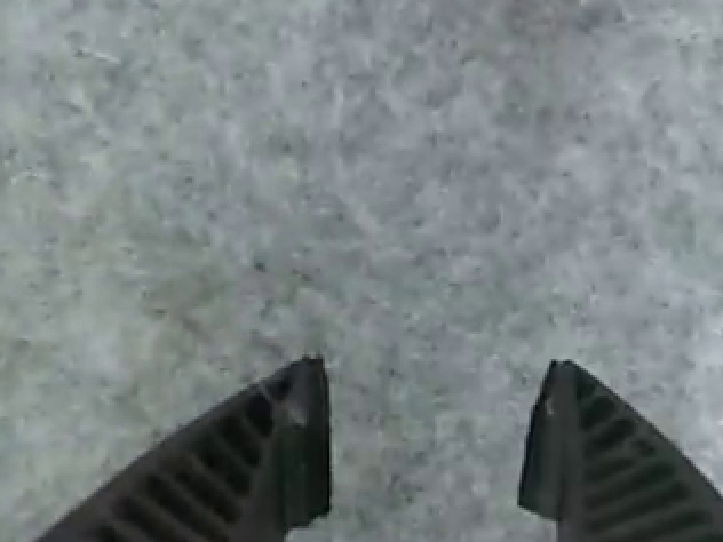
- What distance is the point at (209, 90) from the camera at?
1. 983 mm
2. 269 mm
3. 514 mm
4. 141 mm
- 4
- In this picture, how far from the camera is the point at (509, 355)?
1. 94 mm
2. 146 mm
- 2
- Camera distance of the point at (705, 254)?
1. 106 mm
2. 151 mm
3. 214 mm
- 2
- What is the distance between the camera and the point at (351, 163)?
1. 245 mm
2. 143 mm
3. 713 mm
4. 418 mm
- 2
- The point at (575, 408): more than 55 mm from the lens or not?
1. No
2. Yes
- 2
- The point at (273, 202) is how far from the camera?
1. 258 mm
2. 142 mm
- 2
